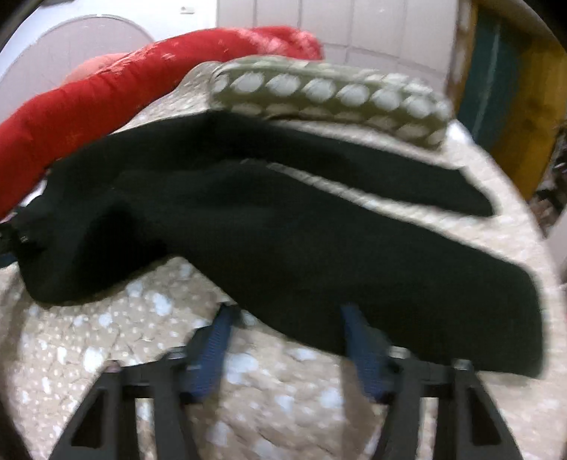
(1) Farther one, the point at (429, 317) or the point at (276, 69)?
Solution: the point at (276, 69)
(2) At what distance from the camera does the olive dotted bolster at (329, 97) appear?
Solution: 284mm
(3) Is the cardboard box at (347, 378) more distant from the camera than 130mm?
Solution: not in this picture
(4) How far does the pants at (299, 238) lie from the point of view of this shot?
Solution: 144mm
